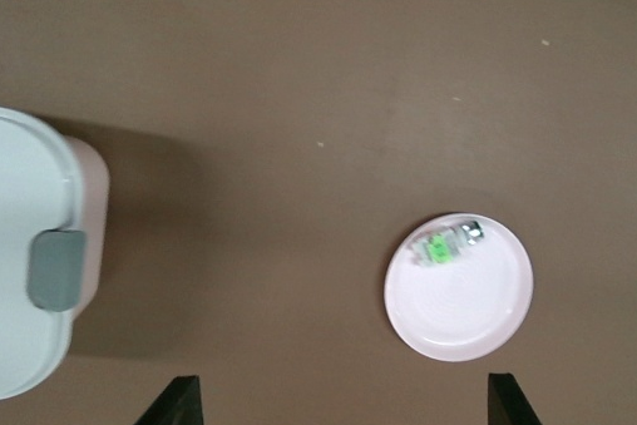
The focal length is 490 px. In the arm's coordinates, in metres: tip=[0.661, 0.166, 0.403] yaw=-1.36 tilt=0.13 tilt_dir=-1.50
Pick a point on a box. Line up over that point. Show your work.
Box: pixel (11, 253)
Spot straight below the gripper: (318, 210)
Gap right in the picture ≈ -0.241 m
Gap up in the picture ≈ -0.004 m
Picture right, in the arm's axes = (cos(yaw), sin(yaw)) = (cos(-1.36), sin(-1.36)) = (0.209, -0.978)
Picture up, in the arm's axes = (-sin(yaw), cos(yaw)) = (0.978, 0.209)
Move = gap right × picture right + gap up × picture up = -0.241 × (0.209, -0.978) + (-0.004) × (0.978, 0.209) = (-0.054, 0.235) m
Target = tip + move = (0.661, 0.166) + (-0.054, 0.235) = (0.607, 0.401) m
Length of the move = √((-0.054)² + 0.235²) = 0.241 m
Lined up before moving (within 0.02 m)? 0.241 ≥ 0.02, so no
